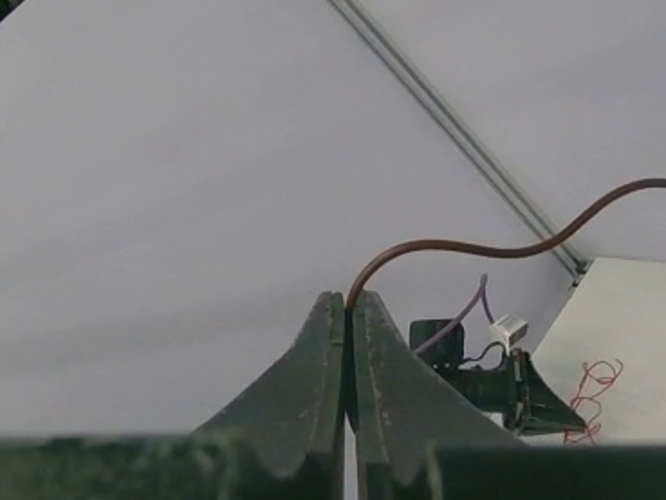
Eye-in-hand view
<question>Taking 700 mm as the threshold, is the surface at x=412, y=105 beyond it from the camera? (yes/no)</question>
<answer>Yes.</answer>
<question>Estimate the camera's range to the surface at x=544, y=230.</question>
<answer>1245 mm.</answer>
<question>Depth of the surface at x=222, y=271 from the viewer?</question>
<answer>1033 mm.</answer>
